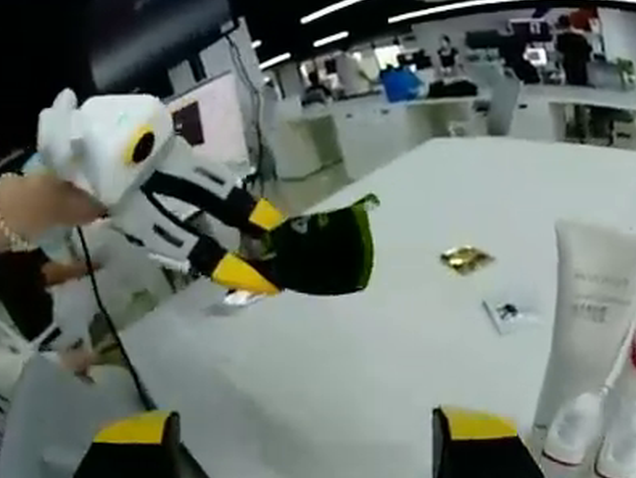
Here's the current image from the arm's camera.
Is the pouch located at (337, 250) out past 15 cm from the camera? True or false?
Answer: True
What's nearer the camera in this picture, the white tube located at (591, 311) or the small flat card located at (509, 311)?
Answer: The white tube
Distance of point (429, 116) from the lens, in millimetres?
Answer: Around 2622 mm
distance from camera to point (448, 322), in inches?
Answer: Around 14.4 in
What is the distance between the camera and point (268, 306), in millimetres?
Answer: Around 499 mm
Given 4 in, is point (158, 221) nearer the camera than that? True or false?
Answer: False
